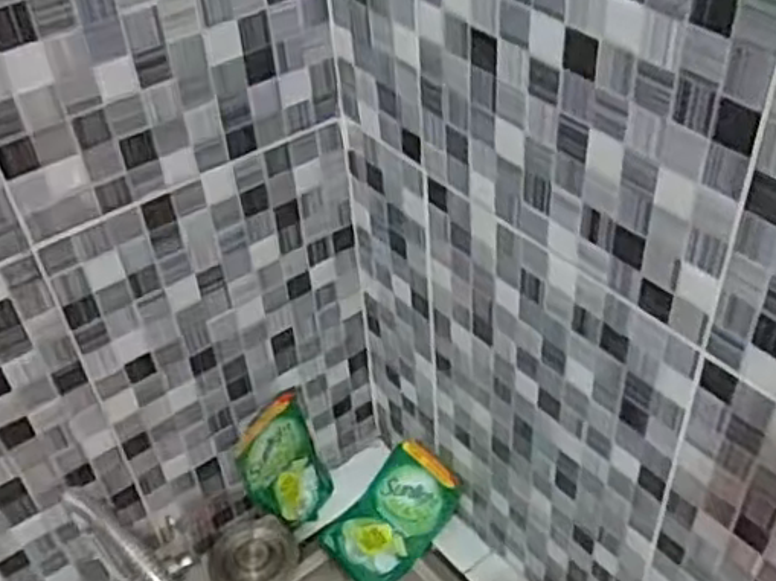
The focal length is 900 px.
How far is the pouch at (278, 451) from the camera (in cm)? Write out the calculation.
Opposite edges: (266, 406), (312, 521)
Physical size ~ 11.9 cm
Size in pixels = sqrt((312 - 266)**2 + (521 - 406)**2) = 124 px
Distance = focal length * physical size / size in pixels = 900 * 11.9 / 124 = 86.4 cm
